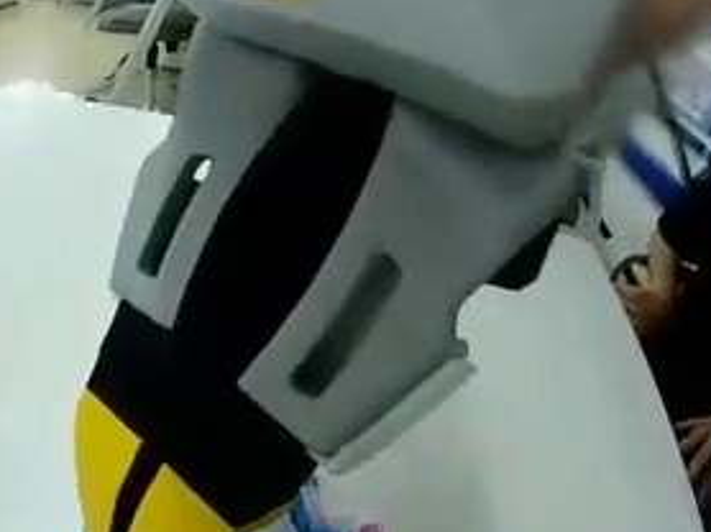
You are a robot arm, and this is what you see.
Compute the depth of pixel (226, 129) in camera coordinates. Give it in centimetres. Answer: Close to 9.8 centimetres.
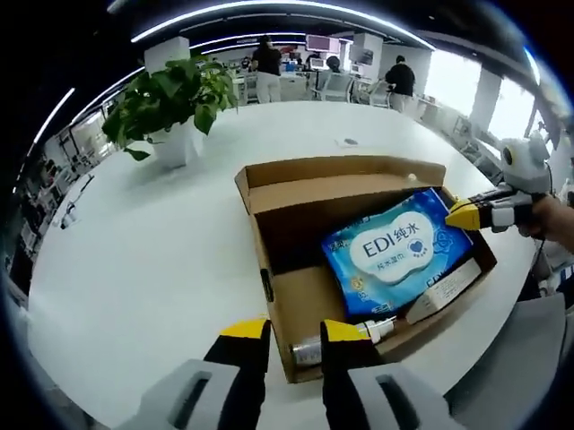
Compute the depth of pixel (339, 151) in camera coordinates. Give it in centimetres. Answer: Close to 44.8 centimetres.
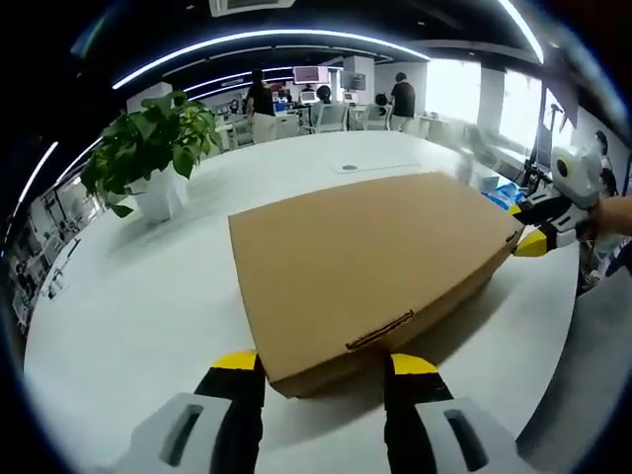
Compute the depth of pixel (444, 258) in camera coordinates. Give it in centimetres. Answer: Close to 12.7 centimetres.
